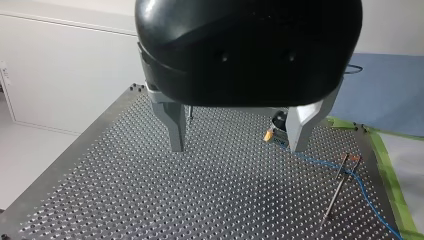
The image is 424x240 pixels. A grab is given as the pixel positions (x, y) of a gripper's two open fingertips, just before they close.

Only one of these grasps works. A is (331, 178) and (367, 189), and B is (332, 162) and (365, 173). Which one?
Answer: B

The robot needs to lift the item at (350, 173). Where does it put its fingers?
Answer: [[336, 162], [361, 172]]

